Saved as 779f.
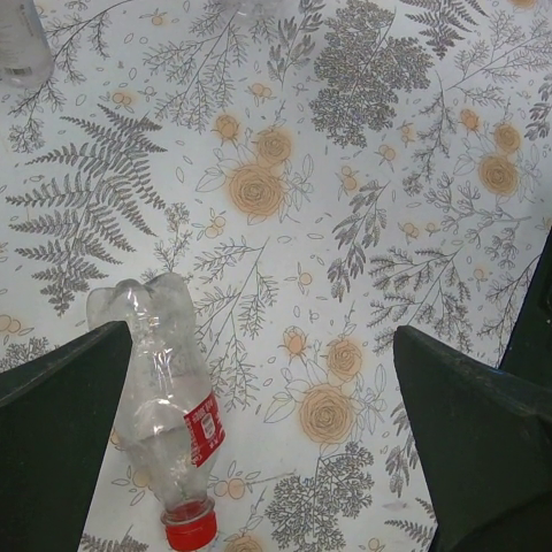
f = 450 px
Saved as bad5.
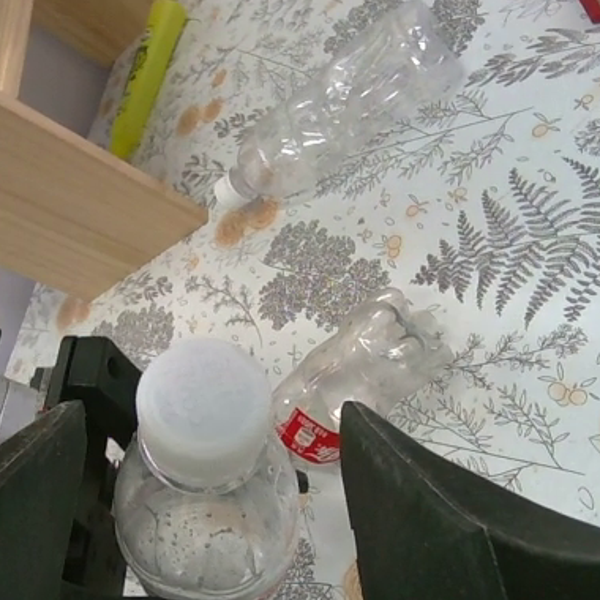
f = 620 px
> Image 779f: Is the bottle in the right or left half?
left
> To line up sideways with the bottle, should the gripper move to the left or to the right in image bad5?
right
